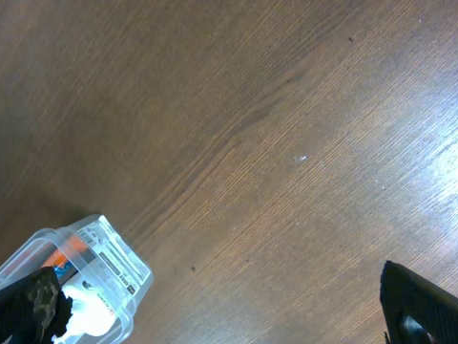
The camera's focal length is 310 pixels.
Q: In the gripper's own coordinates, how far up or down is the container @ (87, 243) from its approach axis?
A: 13.7 centimetres down
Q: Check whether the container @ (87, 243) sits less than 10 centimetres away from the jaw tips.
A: nope
